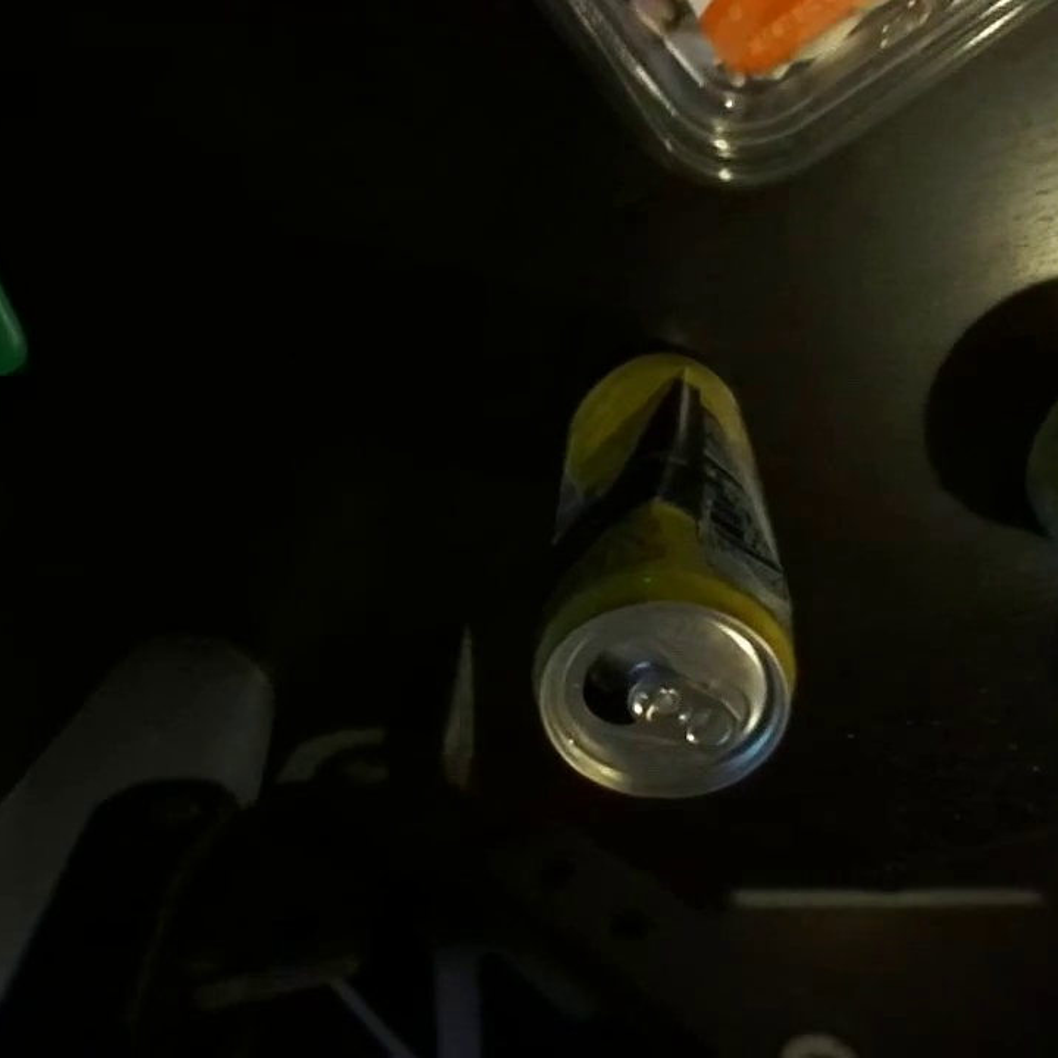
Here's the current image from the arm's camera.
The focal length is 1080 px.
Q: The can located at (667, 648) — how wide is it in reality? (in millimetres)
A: 54 mm
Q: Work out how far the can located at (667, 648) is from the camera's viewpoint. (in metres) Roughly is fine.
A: 0.23 m
